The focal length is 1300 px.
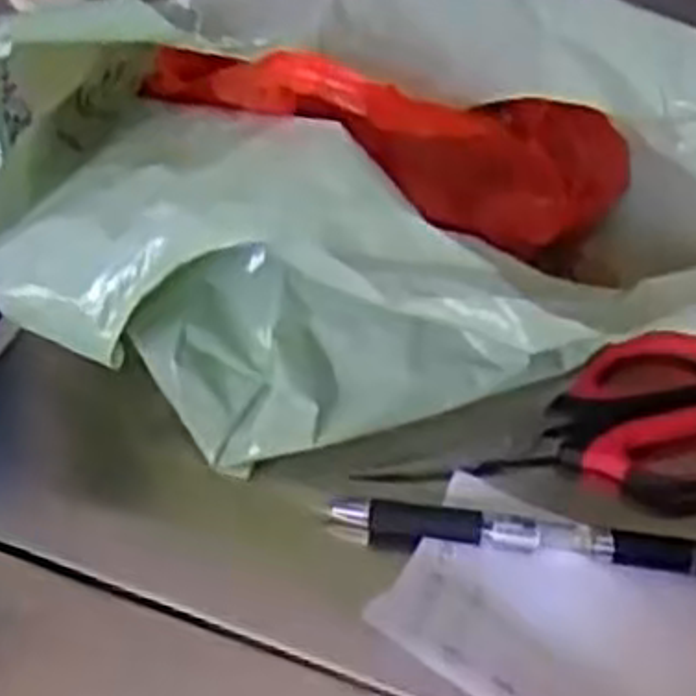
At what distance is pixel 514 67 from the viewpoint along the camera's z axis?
0.468m

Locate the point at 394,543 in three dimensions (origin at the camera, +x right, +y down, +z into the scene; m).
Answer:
(0.016, 0.066, 0.443)

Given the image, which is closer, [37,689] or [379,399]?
[37,689]

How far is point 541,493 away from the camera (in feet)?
1.498

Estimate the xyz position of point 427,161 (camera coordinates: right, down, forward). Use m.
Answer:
(0.030, -0.070, 0.485)

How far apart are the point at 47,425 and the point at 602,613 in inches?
9.10

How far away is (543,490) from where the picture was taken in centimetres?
45.7

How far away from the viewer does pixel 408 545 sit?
441mm

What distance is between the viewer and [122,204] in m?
0.429

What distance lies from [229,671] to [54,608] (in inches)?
2.43

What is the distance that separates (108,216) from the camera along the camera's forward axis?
16.90 inches

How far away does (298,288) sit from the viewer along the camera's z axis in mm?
460

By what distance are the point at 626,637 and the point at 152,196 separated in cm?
20.7

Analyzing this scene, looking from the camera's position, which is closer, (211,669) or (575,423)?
(211,669)

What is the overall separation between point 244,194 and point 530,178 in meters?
0.126

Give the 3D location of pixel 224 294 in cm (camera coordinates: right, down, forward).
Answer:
(-4.5, -2.0, 47.6)

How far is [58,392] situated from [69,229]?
0.340ft

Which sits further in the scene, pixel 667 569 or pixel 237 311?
pixel 237 311

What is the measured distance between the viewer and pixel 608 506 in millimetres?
455

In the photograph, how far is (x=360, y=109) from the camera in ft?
1.348

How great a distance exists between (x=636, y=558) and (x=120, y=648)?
16.8cm
